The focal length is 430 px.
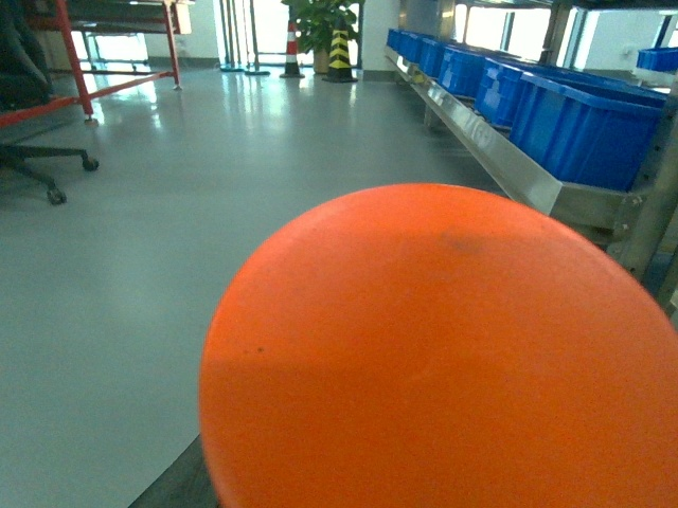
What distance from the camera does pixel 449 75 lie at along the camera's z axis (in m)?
1.67

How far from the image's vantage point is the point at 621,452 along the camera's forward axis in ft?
0.20

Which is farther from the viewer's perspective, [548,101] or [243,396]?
[548,101]

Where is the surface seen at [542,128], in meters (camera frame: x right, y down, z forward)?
(0.440, -0.300, 0.943)

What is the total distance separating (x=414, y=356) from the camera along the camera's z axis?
0.07m

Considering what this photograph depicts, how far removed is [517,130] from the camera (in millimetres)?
1071

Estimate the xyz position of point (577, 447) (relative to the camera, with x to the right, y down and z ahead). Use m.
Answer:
(0.034, 0.027, 0.062)

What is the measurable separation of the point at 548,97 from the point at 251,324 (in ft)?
3.40

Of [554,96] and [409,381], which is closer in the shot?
[409,381]

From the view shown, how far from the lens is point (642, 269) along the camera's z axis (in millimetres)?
801

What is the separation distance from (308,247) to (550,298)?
0.05 meters

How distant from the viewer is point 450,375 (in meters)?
0.07

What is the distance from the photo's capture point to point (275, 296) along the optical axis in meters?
0.08

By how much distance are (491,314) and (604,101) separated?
867 mm

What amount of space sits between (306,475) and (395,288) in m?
0.03

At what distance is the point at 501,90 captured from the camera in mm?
1241

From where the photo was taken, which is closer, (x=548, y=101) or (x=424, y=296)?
(x=424, y=296)

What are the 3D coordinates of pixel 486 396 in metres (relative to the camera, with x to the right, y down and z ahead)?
(0.022, 0.021, 0.066)

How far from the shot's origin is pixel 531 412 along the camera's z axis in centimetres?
6.5

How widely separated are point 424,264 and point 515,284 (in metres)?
0.02

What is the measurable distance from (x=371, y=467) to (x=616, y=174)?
95.7cm
